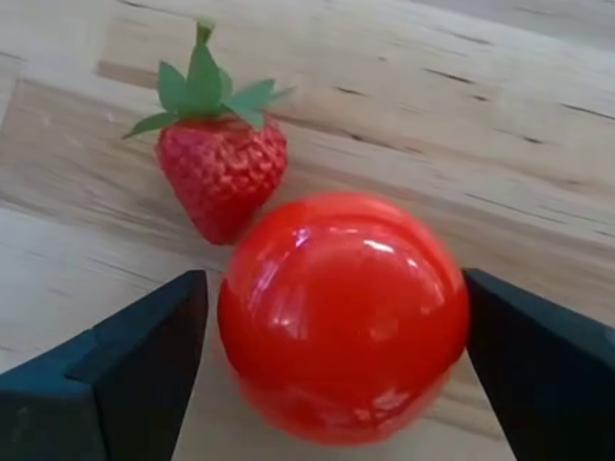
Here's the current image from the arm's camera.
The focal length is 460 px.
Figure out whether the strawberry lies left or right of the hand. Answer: Pretty sure it's left.
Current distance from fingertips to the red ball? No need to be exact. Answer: 27 millimetres in a straight line.
